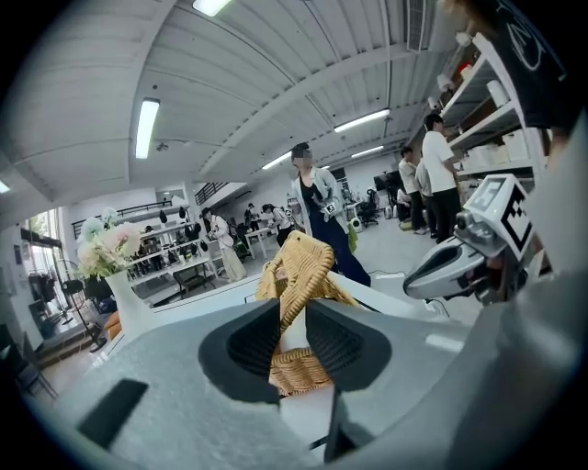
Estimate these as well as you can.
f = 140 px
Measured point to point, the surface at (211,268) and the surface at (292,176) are 3.85 metres apart.
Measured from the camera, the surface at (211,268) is 3.20 metres away.
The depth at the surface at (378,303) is 0.23 metres.
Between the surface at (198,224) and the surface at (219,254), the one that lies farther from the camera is the surface at (219,254).
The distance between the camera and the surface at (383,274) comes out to 1.64 metres.
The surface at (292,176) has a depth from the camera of 4.67 metres.
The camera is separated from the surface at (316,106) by 2.16 metres.
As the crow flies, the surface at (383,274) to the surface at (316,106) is 3.18 metres.
